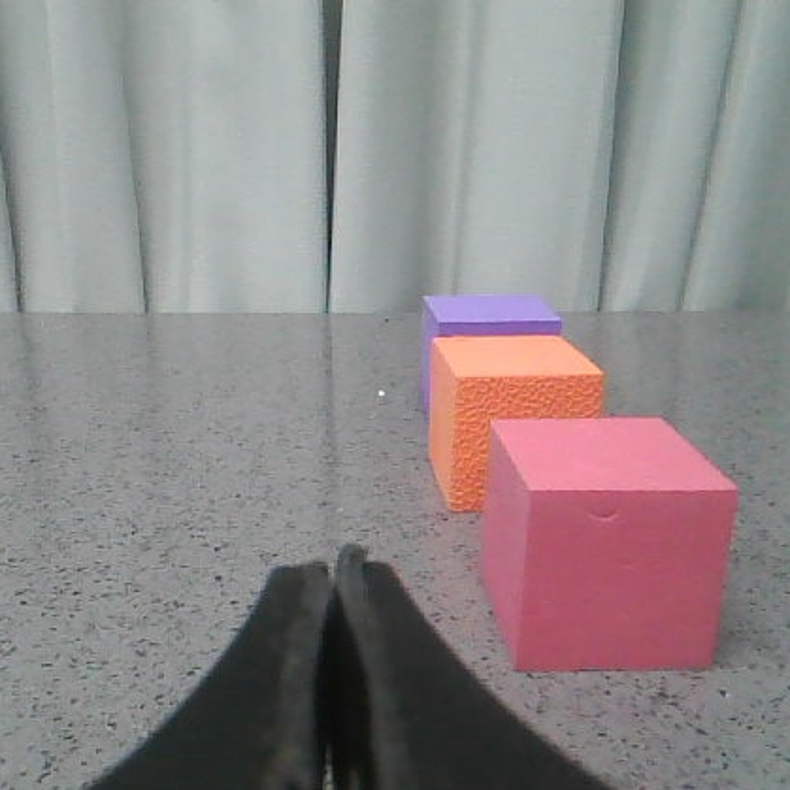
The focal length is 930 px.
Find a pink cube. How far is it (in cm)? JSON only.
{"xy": [606, 517], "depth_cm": 27.1}
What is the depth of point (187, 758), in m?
0.070
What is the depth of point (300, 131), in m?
0.662
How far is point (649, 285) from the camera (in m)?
0.715
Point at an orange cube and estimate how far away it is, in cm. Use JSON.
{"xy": [489, 378], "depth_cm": 37.4}
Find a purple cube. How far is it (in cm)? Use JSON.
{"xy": [451, 315], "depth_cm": 46.5}
